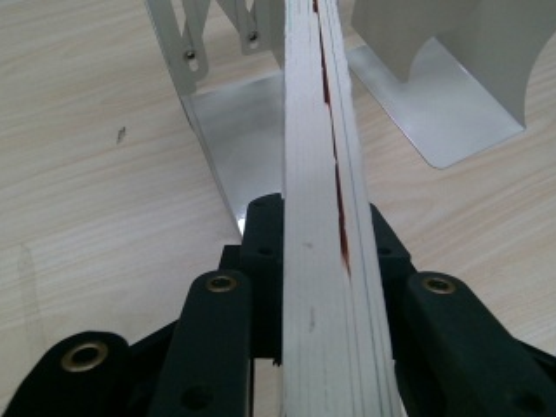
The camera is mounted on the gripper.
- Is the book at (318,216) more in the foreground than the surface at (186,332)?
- no
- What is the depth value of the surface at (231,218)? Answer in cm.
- 25.9 centimeters or so.
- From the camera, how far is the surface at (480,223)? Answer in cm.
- It's roughly 25.4 centimeters from the lens.
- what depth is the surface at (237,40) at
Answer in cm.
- It's 33.9 centimeters away.
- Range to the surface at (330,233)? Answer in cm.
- Close to 7.9 centimeters.
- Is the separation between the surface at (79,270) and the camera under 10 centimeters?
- no
